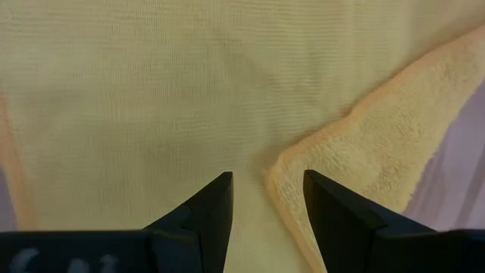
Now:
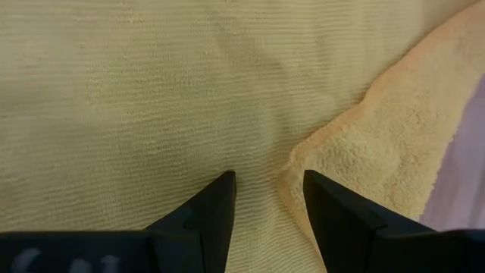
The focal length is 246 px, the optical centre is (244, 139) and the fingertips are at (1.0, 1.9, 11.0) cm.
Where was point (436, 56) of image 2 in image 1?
[423, 80]
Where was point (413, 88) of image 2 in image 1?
[398, 107]
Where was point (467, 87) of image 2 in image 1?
[452, 109]
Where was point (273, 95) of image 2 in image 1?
[268, 106]
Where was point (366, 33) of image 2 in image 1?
[356, 56]
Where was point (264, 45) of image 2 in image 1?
[262, 63]
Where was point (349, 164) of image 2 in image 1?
[332, 170]
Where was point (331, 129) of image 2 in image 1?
[317, 138]
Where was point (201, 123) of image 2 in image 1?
[203, 126]
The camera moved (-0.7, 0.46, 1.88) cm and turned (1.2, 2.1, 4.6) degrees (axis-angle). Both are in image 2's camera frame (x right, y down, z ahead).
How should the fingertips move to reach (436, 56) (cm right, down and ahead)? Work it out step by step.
Same point in image 1: (423, 80)
Lens distortion: small
Corrected for the turn = (423, 80) rotated by (-1.2, -2.1, -4.6) degrees = (404, 73)
Parallax in x = 404 - 436 = -32 px
Pixels from centre = 404 - 244 = 160 px
Depth = (focal length * move right - pixels from centre * move ahead) / parallax = (246 * (-0.7) - 160 * 1.88) / (-32) = (-172.2 - 300.8) / (-32) = -473 / (-32) = 14.8 cm
Right of the camera ≈ 11.7 cm
Down from the camera ≈ -5.1 cm
Offset = (right, down, depth) - fingertips = (11.7, -5.1, 14.8) - (1.0, 1.9, 11.0) = (10.7, -7.0, 3.8) cm
Between the fingers? no
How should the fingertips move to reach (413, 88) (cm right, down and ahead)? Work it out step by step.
Same point in image 1: (398, 107)
Lens distortion: small
Corrected for the turn = (398, 107) rotated by (-1.2, -2.1, -4.6) degrees = (383, 101)
Parallax in x = 383 - 413 = -30 px
Pixels from centre = 383 - 244 = 139 px
Depth = (focal length * move right - pixels from centre * move ahead) / parallax = (246 * (-0.7) - 139 * 1.88) / (-30) = (-172.2 - 261.32) / (-30) = -433.52 / (-30) = 14.5 cm
Right of the camera = (x - centre x) * depth / focal length = (413 - 244) * 14.5 / 246 = 10.0 cm
Down from the camera = (y - centre y) * depth / focal length = (88 - 139) * 14.5 / 246 = -3.0 cm
Offset = (right, down, depth) - fingertips = (10.0, -3.0, 14.5) - (1.0, 1.9, 11.0) = (9.0, -4.9, 3.5) cm
Between the fingers? no
